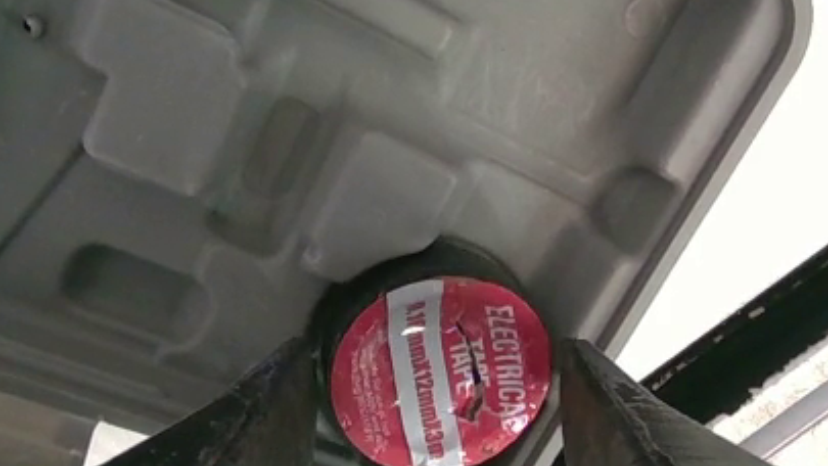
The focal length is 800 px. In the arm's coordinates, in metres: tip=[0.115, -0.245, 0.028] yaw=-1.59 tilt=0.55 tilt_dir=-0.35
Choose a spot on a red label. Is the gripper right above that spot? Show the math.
Red label: pixel (438, 381)
Going straight down, the gripper lands at: (435, 360)
Offset right in the picture ~ 0.000 m
Offset up in the picture ~ -0.003 m
Picture right, in the arm's axes = (cos(yaw), sin(yaw)) = (cos(-1.59), sin(-1.59)) = (-0.019, -1.000)
Picture up, in the arm's axes = (-sin(yaw), cos(yaw)) = (1.000, -0.019)
Move = offset right * picture right + offset up * picture up = 0.000 * (-0.019, -1.000) + (-0.003) * (1.000, -0.019) = (-0.003, 0.000) m
New position = tip + move = (0.115, -0.245) + (-0.003, 0.000) = (0.112, -0.245) m
Distance to move = sqrt((-0.003)**2 + 0.000**2) = 0.003 m
Lined up (within 0.02 m)? 0.003 < 0.02, so yes
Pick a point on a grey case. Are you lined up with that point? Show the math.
Grey case: pixel (166, 50)
Going straight down, the gripper lands at: (435, 360)
Offset right in the picture ~ -0.042 m
Offset up in the picture ~ 0.057 m
Picture right, in the arm's axes = (cos(yaw), sin(yaw)) = (cos(-1.59), sin(-1.59)) = (-0.019, -1.000)
Picture up, in the arm's axes = (-sin(yaw), cos(yaw)) = (1.000, -0.019)
Move = offset right * picture right + offset up * picture up = -0.042 * (-0.019, -1.000) + 0.057 * (1.000, -0.019) = (0.058, 0.041) m
New position = tip + move = (0.115, -0.245) + (0.058, 0.041) = (0.173, -0.204) m
Distance to move = sqrt(0.058**2 + 0.041**2) = 0.071 m
Lined up (within 0.02 m)? 0.071 >= 0.02, so no
